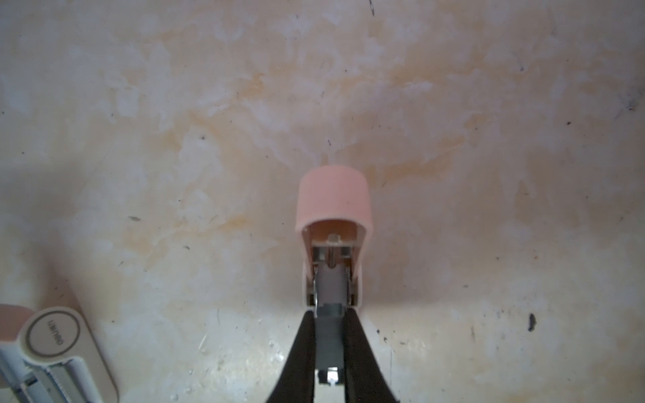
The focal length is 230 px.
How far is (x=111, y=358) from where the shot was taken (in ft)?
0.416

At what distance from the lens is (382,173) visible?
127 mm

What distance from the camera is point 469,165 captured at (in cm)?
12.6

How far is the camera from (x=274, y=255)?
12.7 centimetres

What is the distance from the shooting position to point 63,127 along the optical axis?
13.0 cm

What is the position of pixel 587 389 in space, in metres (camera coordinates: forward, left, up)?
(0.123, -0.142, -0.098)

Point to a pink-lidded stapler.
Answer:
[333,209]

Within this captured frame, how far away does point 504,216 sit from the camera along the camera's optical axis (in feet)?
0.411

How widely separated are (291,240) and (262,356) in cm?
6.2

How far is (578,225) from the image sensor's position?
12.5cm

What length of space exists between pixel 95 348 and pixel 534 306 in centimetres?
24.6

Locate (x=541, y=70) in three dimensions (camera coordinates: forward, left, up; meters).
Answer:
(0.127, -0.121, 0.067)

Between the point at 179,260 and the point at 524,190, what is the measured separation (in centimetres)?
19.7

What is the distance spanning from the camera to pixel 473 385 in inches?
4.86

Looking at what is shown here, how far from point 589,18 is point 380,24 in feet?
0.388
